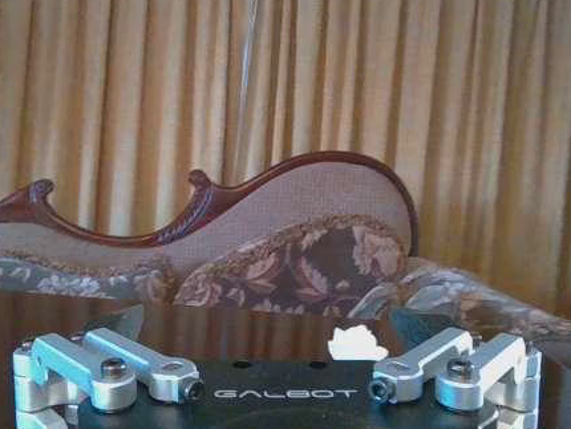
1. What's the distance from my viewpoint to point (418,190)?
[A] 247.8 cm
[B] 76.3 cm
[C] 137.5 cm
A
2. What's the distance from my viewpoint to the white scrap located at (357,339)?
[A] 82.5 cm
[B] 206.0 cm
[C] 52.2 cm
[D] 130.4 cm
C
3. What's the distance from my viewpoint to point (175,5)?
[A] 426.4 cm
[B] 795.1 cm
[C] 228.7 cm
C
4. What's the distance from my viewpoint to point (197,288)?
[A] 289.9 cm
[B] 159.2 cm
B
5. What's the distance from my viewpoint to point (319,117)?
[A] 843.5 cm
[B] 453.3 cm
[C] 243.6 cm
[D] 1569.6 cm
C
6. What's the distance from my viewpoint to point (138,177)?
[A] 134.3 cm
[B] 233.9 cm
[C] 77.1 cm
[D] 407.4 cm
B
